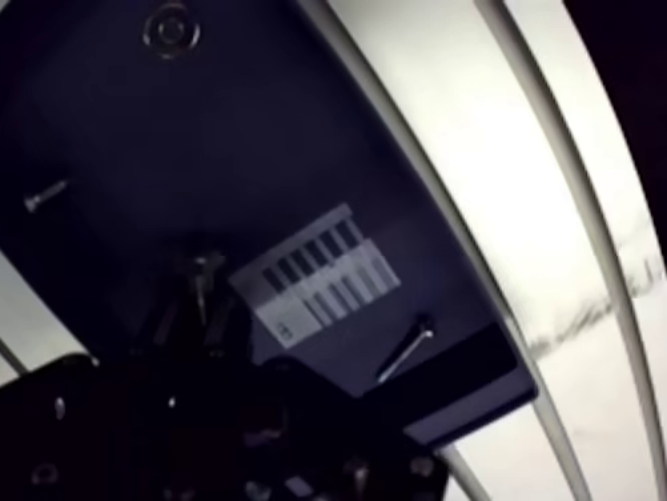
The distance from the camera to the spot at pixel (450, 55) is 153 millimetres.
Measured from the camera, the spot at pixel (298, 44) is 148 millimetres away.
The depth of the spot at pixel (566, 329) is 193 millimetres.
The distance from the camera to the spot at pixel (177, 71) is 150 millimetres.
